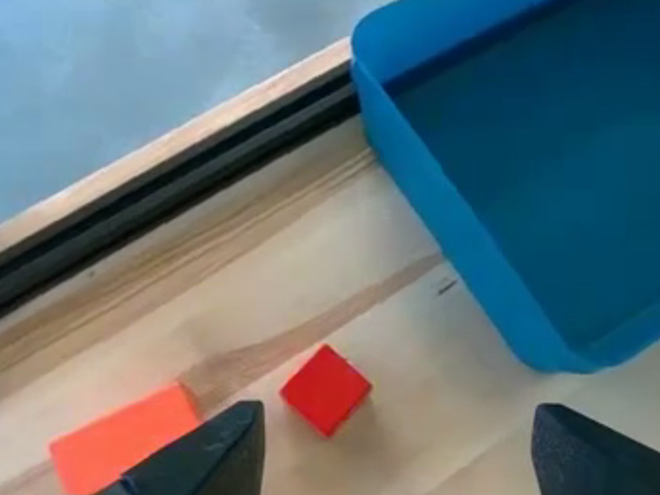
[request] Could the gripper sweep through the whole right half of the photo and hit the orange block at x=121, y=438?
(A) yes
(B) no
[reply] B
[request] A bar sliding in from the right side of the image would reach which one last, the small red cube at x=325, y=390 or the orange block at x=121, y=438?
(A) the small red cube
(B) the orange block
[reply] B
